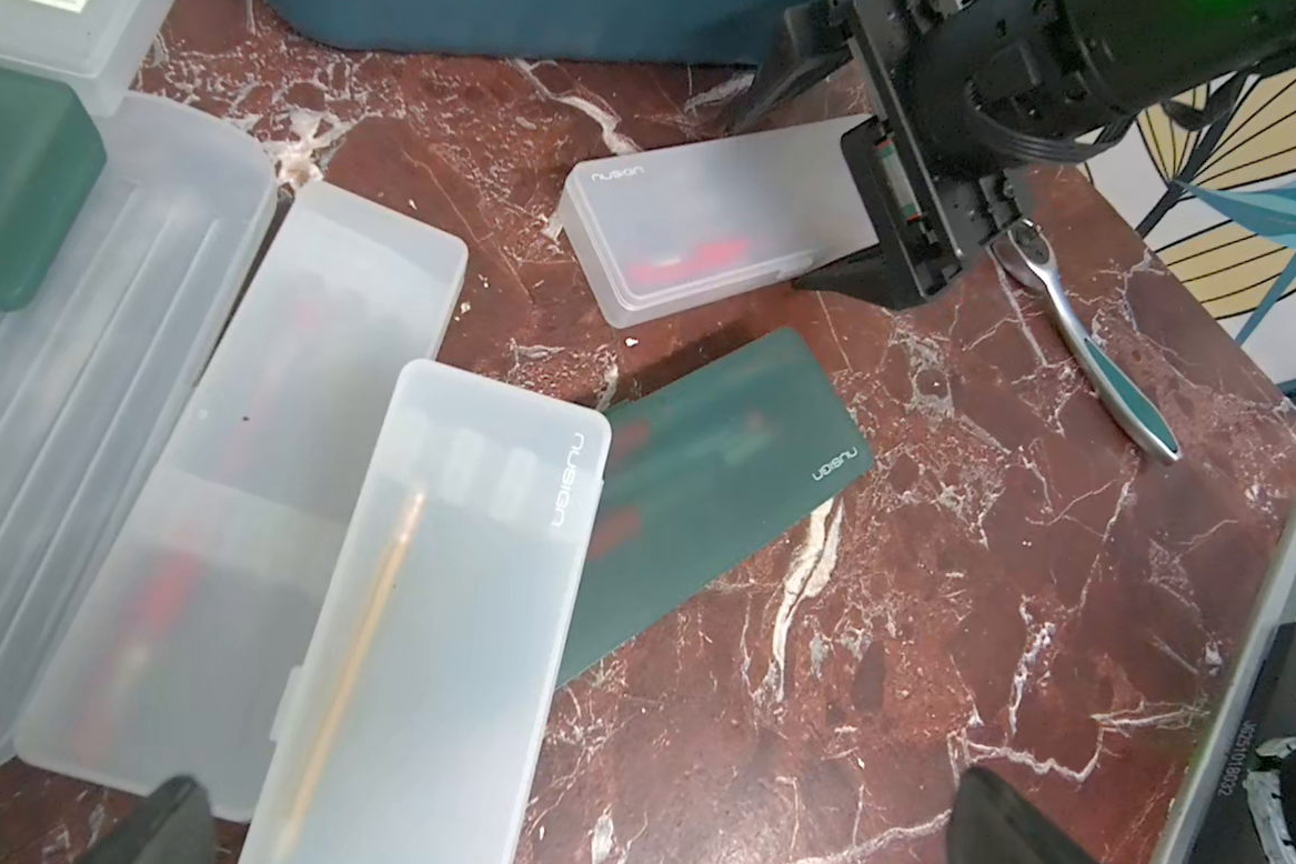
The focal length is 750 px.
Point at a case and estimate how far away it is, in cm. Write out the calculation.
Pixel: (703, 222)
Endpoints: (703, 141), (732, 295)
Size in pixels = sqrt((732 - 703)^2 + (295 - 141)^2) = 157 px
Actual size ≈ 7.7 cm
Distance from the camera = focal length * actual size / size in pixels = 750 * 7.7 / 157 = 36.8 cm
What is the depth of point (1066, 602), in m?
0.357
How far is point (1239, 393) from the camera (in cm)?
46.9
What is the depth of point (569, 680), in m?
0.271
